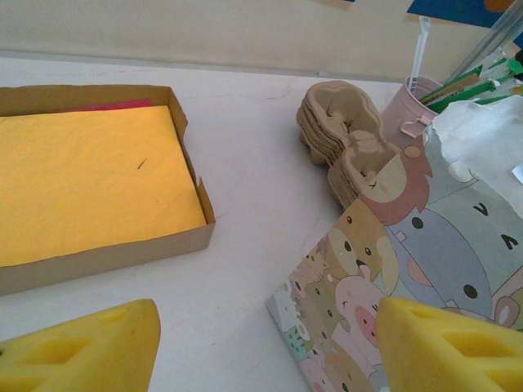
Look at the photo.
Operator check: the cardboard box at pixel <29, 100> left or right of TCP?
left
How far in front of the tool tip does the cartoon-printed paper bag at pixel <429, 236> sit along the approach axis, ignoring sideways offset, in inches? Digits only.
2.3
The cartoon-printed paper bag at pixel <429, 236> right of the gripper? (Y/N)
Y
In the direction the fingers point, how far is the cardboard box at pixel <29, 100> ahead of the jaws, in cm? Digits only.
29.1
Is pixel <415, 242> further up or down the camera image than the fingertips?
up
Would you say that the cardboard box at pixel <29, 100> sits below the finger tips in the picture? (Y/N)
N
